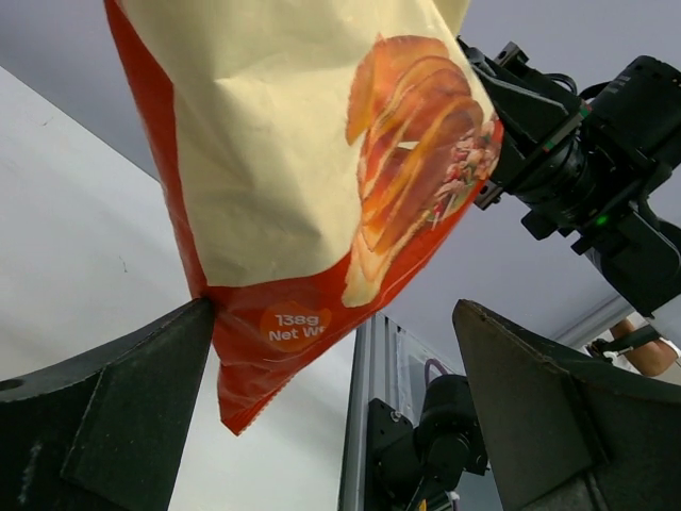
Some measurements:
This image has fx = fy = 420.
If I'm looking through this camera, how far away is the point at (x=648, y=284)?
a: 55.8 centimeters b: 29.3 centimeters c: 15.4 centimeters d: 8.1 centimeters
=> b
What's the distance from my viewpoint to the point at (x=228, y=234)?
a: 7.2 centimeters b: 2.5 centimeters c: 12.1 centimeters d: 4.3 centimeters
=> c
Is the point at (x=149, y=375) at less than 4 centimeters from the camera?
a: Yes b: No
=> b
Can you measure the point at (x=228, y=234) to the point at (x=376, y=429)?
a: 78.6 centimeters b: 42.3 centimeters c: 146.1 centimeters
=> b
